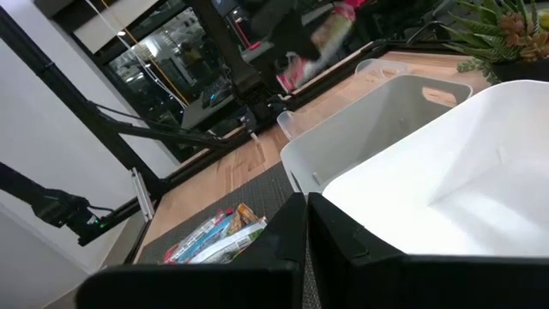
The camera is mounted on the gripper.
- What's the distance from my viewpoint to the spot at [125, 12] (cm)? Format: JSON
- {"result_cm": 258.4}
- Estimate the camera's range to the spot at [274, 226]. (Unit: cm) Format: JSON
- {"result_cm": 7.5}
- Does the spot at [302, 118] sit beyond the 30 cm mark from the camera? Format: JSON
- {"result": true}
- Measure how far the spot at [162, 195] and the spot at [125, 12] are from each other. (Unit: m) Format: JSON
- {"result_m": 2.561}
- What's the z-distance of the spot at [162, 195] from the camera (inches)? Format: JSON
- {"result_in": 30.1}
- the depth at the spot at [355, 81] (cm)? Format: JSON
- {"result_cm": 67.4}
